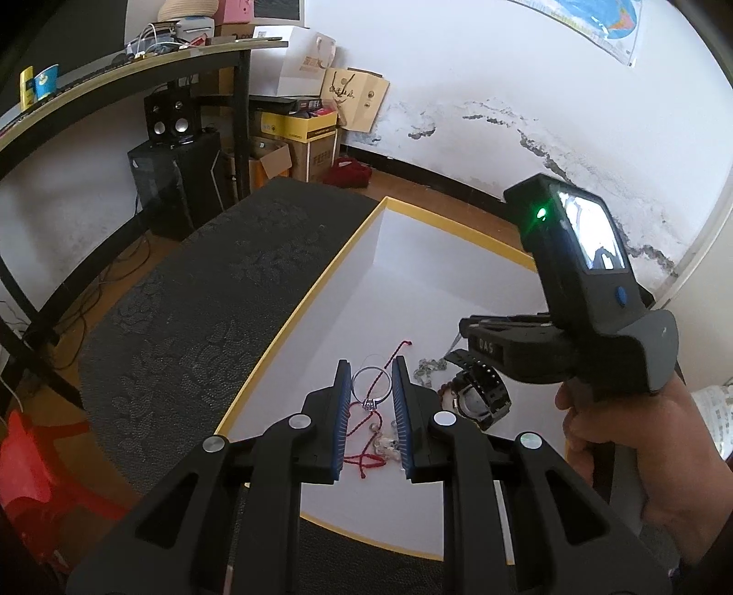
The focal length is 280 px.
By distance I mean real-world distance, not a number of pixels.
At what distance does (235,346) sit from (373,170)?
1.540m

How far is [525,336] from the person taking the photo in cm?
11.3

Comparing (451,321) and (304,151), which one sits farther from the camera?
(304,151)

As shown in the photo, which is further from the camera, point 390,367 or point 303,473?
point 390,367

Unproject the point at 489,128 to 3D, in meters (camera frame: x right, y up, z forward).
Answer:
(0.635, 0.878, 1.178)

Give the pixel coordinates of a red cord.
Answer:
[363,455]

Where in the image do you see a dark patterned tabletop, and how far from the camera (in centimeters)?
(183, 321), 28.3 centimeters

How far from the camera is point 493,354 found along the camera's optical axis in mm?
130

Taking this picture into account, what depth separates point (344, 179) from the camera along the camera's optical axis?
1.356m

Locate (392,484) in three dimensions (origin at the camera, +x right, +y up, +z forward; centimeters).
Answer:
(2.3, -17.1, 21.4)

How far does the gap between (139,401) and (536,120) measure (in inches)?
67.26

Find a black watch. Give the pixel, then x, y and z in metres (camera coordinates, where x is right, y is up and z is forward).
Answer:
(481, 396), at (0.101, -0.088, 0.223)

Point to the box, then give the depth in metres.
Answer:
(293,316), 0.191 metres

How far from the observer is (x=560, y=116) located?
37.35 inches

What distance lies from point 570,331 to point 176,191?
1.063 m

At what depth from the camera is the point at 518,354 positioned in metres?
0.111

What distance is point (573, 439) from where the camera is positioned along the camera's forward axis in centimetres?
11.1

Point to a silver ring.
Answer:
(371,387)

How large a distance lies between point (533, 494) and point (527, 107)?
5.210 ft

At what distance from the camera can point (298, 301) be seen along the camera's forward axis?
0.332 metres

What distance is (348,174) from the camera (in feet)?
4.431

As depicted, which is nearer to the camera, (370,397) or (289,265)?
(370,397)
